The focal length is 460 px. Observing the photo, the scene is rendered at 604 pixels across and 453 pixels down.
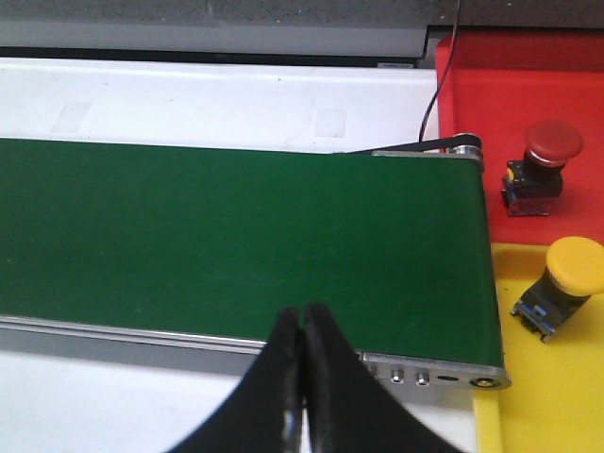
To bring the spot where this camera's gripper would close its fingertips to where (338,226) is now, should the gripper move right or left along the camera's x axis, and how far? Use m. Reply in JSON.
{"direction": "right", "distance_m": 0.023}

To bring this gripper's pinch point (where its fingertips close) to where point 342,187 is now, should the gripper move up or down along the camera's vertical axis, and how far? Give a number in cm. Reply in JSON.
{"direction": "up", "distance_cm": 5.2}

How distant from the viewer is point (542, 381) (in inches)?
12.13

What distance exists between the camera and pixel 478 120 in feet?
1.477

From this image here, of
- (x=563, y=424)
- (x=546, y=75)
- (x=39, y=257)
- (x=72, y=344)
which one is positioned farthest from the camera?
(x=546, y=75)

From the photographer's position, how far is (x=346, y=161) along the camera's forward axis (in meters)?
0.342

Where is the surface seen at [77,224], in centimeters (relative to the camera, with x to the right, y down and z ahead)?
(-15.7, 0.6, 33.2)

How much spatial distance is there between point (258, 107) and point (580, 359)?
36.0 centimetres

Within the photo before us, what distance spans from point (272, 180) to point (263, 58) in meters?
0.251

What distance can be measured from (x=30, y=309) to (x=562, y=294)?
1.077 feet

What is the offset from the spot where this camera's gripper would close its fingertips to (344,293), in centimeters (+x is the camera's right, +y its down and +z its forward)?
(2.5, 1.5, 16.6)

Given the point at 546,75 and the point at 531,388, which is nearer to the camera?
the point at 531,388

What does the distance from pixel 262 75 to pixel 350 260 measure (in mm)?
302

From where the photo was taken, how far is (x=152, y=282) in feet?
0.979

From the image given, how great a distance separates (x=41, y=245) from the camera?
32.3 cm

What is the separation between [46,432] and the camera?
0.319 m

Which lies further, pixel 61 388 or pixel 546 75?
pixel 546 75

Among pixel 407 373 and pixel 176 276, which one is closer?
pixel 407 373

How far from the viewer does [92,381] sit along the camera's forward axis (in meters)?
0.337

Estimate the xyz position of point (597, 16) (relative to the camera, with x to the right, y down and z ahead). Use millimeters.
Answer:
(269, -179, 420)

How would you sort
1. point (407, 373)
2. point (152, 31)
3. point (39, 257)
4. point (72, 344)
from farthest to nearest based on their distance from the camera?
point (152, 31) > point (72, 344) > point (39, 257) > point (407, 373)

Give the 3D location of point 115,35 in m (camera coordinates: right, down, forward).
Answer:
(-0.211, -0.207, 0.539)

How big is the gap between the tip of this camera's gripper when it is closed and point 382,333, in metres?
0.160

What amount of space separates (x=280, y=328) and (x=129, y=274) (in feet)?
0.761

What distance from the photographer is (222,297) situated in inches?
11.31

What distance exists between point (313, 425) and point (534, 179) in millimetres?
334

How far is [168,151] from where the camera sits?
0.364 m
